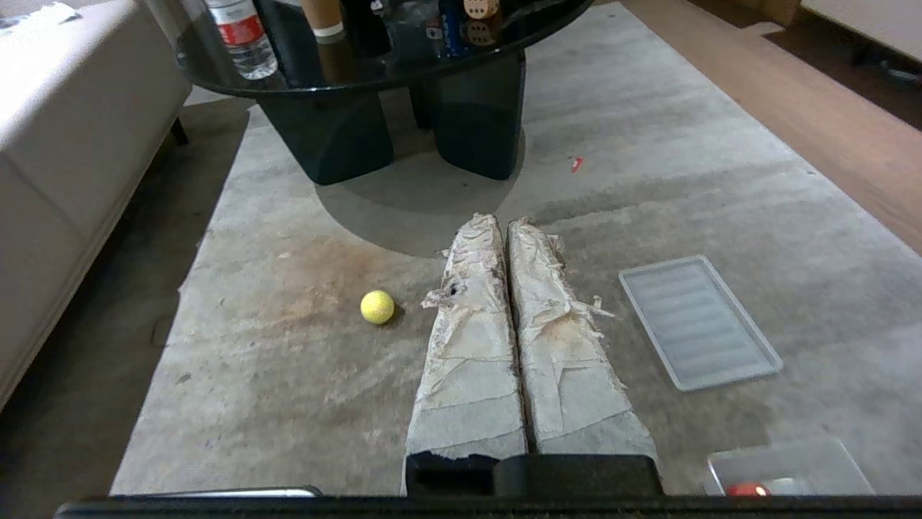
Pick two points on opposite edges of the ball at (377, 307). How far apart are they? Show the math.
Real span ≈ 7.3 cm
Opposite edges: (363, 296), (392, 319)
Span in pixels = √((392 - 363)² + (319 - 296)²) = 37 px
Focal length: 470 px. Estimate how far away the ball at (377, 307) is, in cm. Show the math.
Distance from the camera = focal length × real span / span in pixels = 470 × 7.3 / 37 = 92.7 cm
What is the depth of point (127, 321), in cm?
104.9
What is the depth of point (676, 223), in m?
1.03
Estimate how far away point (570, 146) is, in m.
1.29
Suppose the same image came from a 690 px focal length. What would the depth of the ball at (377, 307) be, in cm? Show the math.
Distance from the camera = focal length × real span / span in pixels = 690 × 7.3 / 37 = 136.1 cm
